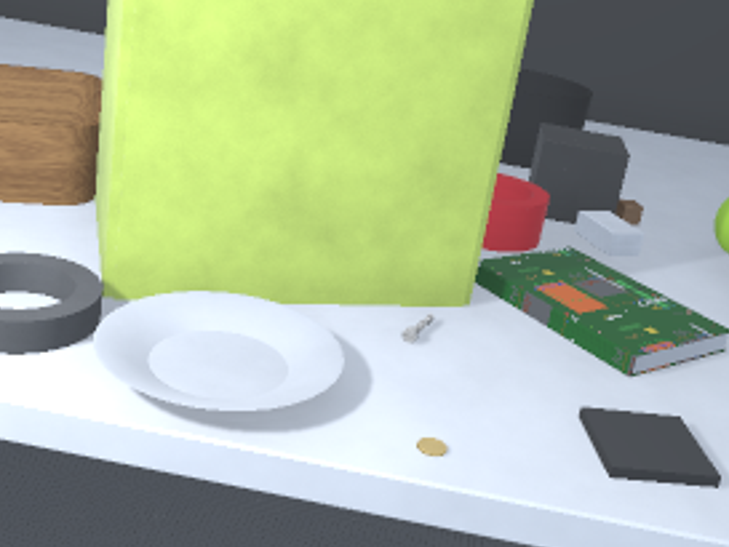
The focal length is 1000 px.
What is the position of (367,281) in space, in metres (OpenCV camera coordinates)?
(0.002, 0.006, 0.799)

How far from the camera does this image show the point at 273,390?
2.139 feet

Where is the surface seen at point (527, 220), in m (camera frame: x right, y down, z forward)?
(0.158, -0.052, 0.965)

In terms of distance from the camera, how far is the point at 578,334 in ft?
2.617

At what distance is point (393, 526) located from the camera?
1699 mm

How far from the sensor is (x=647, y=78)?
1550mm

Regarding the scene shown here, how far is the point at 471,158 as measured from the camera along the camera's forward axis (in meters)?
0.778

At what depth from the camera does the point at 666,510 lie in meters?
0.604

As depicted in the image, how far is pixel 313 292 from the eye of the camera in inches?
31.10

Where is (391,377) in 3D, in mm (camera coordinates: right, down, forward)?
(19, 73, 704)

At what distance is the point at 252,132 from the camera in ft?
2.368

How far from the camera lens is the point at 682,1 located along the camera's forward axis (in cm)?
150.1
